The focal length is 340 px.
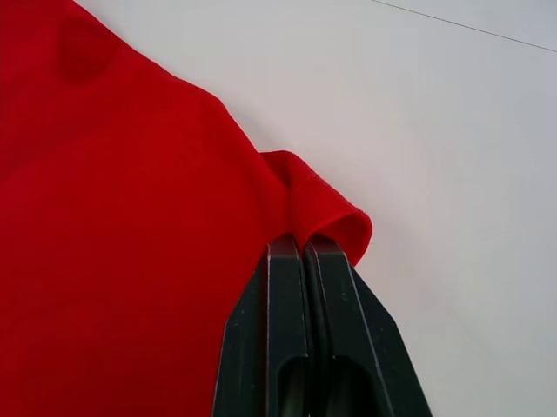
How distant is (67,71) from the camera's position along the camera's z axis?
171 mm

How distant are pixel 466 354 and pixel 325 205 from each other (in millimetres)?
62

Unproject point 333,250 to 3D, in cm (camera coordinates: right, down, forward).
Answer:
(1.2, 1.0, 7.5)

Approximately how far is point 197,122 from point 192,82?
0.030 metres

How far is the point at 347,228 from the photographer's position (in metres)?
0.103

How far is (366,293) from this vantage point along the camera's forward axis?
0.065m

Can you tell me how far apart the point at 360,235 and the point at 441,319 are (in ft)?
0.116

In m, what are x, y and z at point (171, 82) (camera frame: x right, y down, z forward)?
(-0.052, -0.059, 0.162)

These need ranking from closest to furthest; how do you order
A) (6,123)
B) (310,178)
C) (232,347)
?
1. (232,347)
2. (310,178)
3. (6,123)

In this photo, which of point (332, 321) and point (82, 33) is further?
point (82, 33)

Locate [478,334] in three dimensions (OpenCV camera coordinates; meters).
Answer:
(0.060, 0.039, 0.102)

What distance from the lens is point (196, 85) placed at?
0.162m

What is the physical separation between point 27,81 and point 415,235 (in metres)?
0.191

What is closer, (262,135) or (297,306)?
(297,306)

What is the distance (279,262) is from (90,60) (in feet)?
0.547

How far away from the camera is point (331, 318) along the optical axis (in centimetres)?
6.0

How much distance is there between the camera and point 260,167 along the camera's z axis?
0.397ft

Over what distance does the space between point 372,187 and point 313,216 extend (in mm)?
46

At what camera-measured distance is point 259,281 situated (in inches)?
2.68

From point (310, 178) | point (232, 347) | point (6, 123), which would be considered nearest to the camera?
point (232, 347)

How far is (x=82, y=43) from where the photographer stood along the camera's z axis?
0.180 meters

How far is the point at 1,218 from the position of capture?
0.438 ft
